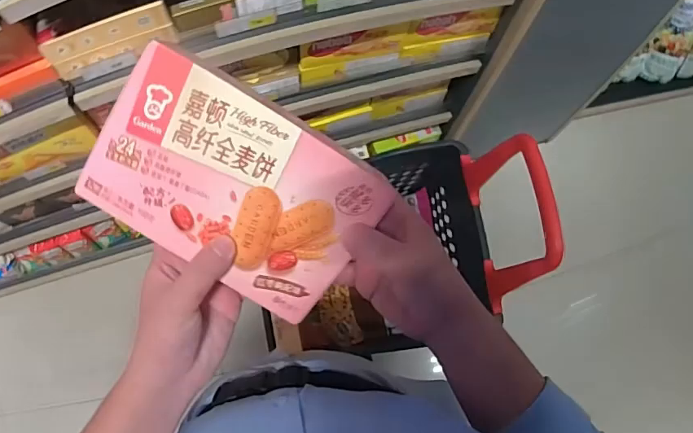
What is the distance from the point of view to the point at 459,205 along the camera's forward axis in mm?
1019

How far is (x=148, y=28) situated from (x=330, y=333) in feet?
2.479

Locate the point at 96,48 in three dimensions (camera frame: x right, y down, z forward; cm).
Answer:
(-35.9, -25.7, 64.4)

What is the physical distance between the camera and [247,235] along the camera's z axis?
0.346m

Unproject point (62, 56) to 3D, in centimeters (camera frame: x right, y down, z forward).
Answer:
(-40.9, -24.6, 62.5)

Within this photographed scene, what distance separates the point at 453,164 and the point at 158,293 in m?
0.777

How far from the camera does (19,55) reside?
0.597 m

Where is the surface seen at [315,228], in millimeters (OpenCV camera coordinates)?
(-22, 8, 347)

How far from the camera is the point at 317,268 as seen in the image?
357 millimetres

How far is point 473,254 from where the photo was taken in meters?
0.972

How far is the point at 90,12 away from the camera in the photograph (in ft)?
1.975

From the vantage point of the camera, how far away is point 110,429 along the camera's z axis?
0.322 m

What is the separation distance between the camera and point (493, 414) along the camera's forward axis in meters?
0.364

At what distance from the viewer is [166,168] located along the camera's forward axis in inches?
12.75
